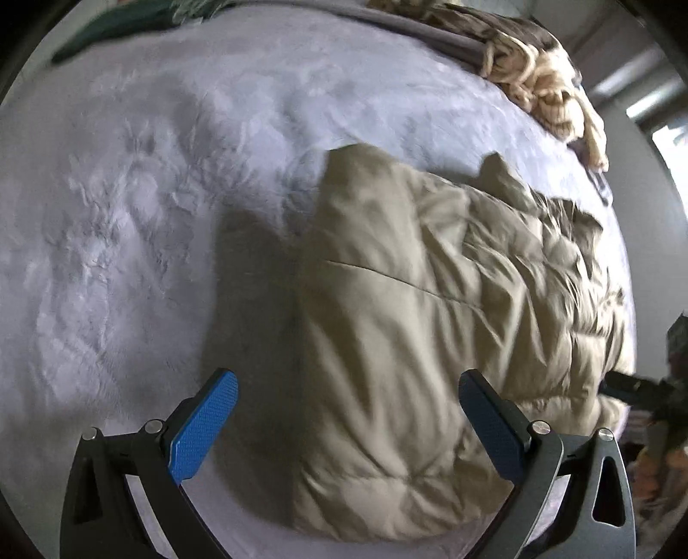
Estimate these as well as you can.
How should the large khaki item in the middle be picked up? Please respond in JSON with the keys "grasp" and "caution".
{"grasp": "Pinch a raised fold or an edge gently between the jaws and lift slowly.", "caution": "Avoid catching the covering underneath or pulling hard on the seams."}
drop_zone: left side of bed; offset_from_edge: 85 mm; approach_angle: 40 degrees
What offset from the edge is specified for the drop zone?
The specified offset from the edge is 85 mm.
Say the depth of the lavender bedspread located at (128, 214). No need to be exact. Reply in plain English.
About 6 inches.
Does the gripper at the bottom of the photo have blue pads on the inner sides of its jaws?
Yes, the gripper has blue pads on the inner sides of its jaws.
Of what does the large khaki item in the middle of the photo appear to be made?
Padded fabric
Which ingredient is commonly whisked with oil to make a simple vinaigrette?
Vinegar
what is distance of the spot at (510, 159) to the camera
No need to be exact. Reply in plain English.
About 13 inches.
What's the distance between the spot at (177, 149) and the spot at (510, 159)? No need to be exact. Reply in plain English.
Close to 17 inches.
